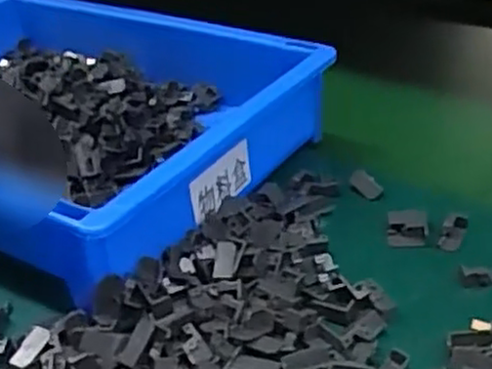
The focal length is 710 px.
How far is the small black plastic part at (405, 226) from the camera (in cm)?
39.0
